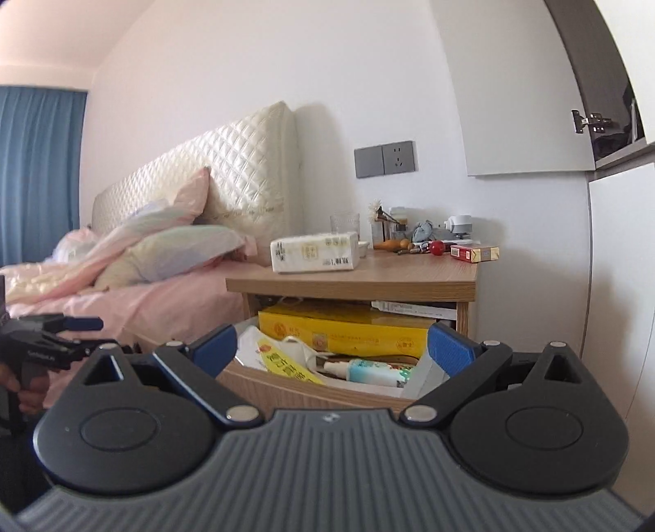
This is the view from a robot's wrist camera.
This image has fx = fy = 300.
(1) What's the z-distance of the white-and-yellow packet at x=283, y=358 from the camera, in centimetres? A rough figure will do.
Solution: About 34 cm from the camera.
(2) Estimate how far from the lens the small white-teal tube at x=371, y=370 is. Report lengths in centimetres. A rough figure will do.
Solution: Estimated at 35 cm.
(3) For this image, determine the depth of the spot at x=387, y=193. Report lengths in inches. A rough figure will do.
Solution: 31 in, roughly.
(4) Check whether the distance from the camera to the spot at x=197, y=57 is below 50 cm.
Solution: Nope.
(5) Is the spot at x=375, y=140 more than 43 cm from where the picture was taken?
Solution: Yep.
